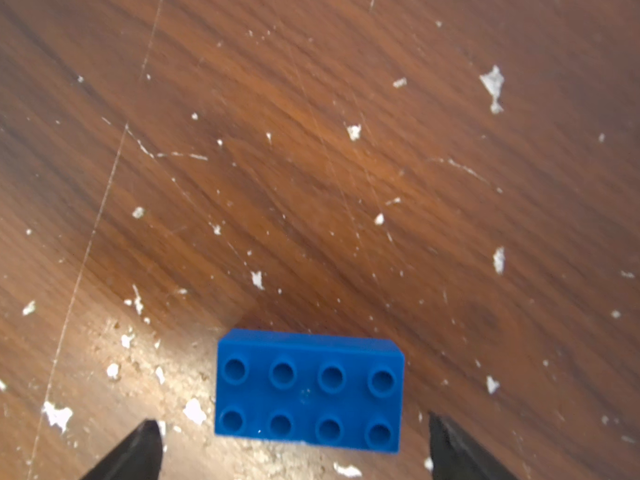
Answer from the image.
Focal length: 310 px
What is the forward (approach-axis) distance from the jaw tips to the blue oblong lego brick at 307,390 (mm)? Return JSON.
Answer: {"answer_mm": 12}
